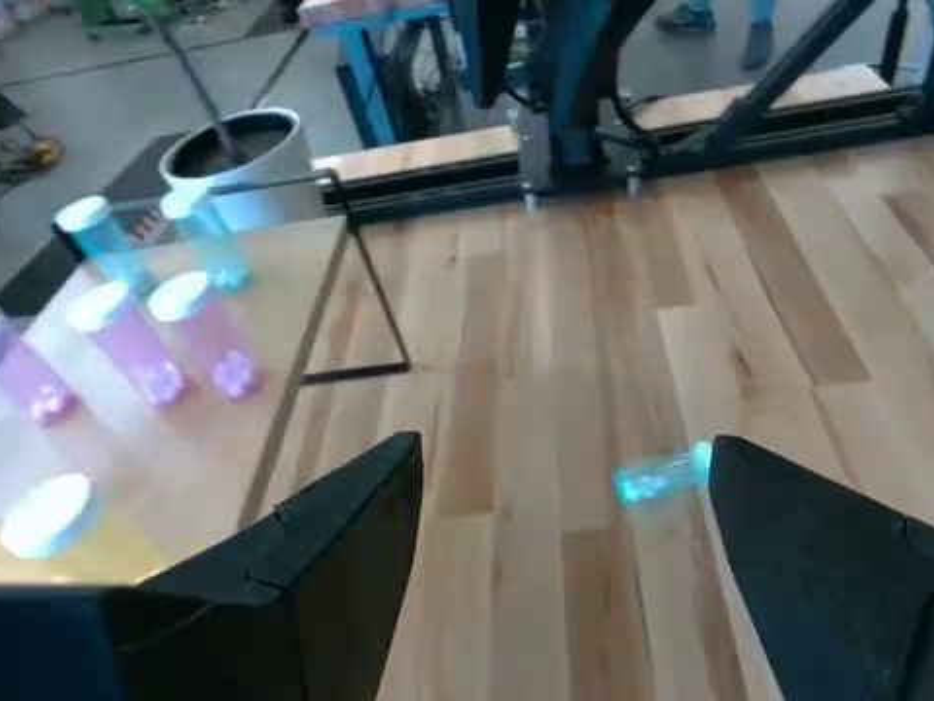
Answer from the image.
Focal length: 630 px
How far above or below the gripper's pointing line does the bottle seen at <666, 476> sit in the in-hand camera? 154 mm down.
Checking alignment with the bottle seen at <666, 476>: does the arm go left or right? Should be right.
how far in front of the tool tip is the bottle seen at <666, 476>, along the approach Still 256 mm.
